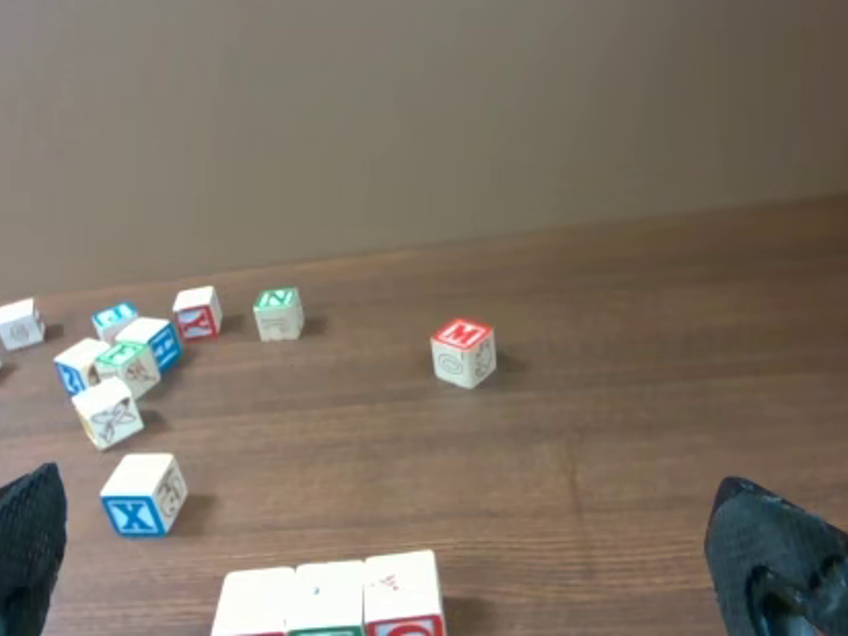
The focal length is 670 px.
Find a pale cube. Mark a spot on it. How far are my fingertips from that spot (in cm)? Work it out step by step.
Where the fingertips would meet: at (385, 508), depth: about 9.5 cm
Pale cube: at (143, 495), depth: about 33.7 cm
Forward = object depth - fingertip depth = 33.7 - 9.5 = 24.2 cm
Right of the fingertips: about -12.3 cm
Down from the fingertips: about 8.3 cm
Distance = sqrt(forward^2 + right^2 + down^2) = sqrt(24.2^2 + (-12.3)^2 + 8.3^2) = 28.4 cm
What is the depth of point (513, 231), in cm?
63.0
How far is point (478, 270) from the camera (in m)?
0.57
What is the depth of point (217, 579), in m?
0.32
